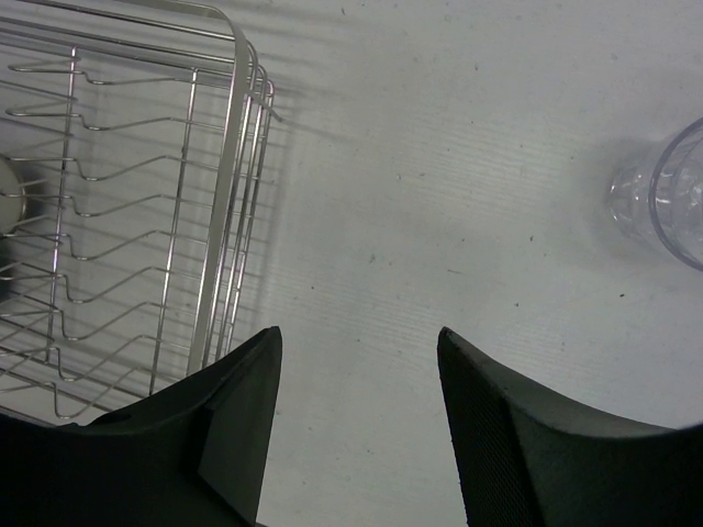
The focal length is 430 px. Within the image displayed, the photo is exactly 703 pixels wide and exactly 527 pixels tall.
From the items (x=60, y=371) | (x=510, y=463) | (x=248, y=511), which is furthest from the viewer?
(x=60, y=371)

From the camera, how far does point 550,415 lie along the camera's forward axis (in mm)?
74

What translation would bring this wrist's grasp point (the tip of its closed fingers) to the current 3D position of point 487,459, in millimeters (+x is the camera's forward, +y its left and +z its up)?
(-60, -28, -21)

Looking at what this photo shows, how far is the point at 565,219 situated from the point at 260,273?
0.774 feet

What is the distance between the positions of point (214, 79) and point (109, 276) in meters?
0.198

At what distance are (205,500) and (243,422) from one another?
23 millimetres

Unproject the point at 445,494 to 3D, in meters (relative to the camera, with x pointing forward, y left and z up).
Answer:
(0.353, -0.070, -0.185)

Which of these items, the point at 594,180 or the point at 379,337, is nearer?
the point at 594,180

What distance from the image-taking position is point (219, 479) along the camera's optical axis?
3.33 inches

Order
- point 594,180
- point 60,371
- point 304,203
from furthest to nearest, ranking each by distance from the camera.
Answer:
point 60,371, point 304,203, point 594,180

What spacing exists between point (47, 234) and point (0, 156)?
0.072 metres

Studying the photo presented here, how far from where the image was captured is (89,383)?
1.349ft

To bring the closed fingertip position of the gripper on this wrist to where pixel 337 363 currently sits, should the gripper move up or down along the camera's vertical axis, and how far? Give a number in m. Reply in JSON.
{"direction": "down", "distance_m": 0.059}

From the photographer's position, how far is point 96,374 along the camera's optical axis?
0.408m

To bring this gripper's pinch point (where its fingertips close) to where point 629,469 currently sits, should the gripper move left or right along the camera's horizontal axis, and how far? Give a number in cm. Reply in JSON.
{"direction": "right", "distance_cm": 3.1}

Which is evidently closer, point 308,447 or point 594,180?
point 594,180

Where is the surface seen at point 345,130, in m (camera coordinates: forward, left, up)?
(0.325, 0.011, 0.106)

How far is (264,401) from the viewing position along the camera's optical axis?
12.2 cm

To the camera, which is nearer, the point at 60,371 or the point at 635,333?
the point at 635,333

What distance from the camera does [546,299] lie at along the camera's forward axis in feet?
1.029

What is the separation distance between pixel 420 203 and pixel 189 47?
221 millimetres

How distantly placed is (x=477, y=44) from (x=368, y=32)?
0.078m

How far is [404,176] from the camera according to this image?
321 millimetres

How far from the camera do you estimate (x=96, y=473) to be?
0.162 feet

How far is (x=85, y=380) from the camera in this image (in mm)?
411

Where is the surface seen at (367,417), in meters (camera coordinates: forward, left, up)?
(0.357, -0.006, -0.122)

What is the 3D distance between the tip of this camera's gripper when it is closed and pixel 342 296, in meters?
0.197
